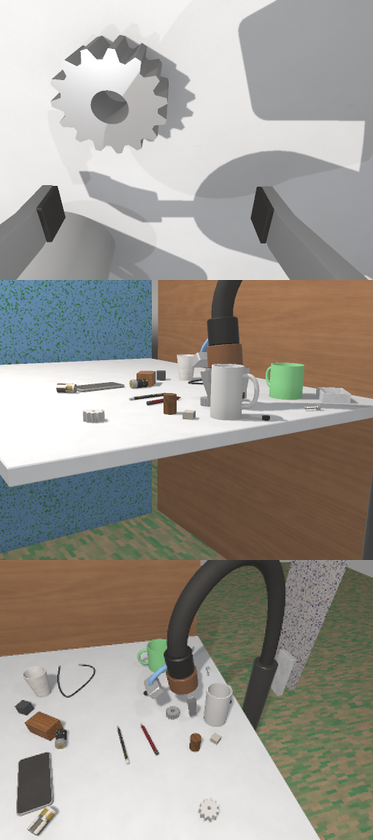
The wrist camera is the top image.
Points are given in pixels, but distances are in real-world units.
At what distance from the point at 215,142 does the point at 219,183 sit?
0.093 ft

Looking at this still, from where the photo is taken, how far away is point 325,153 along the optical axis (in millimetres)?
125

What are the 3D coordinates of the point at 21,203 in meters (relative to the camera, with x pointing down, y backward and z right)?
(0.039, -0.139, -0.101)

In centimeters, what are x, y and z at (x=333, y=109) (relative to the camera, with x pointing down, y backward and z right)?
(-1.3, -11.0, 6.5)

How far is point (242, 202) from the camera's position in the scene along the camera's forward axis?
0.14m

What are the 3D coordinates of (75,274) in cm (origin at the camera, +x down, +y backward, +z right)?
(7.2, -12.3, -6.0)

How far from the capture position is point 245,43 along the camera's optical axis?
91 mm

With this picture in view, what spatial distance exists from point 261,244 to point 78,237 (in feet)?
0.40

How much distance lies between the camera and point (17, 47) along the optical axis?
0.09 metres

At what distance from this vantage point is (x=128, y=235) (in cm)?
16.1

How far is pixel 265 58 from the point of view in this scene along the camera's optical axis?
95mm

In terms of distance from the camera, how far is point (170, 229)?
159 mm

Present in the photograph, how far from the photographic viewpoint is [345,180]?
5.37 inches

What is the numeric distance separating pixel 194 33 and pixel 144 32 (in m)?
0.02

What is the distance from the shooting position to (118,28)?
8.6 centimetres

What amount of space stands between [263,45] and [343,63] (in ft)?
0.11

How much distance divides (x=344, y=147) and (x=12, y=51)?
0.15 metres
